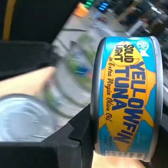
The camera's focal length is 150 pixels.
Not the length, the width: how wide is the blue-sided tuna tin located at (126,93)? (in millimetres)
33
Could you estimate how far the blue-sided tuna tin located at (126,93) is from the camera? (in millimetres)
71
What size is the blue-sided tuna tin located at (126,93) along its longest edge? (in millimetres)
67
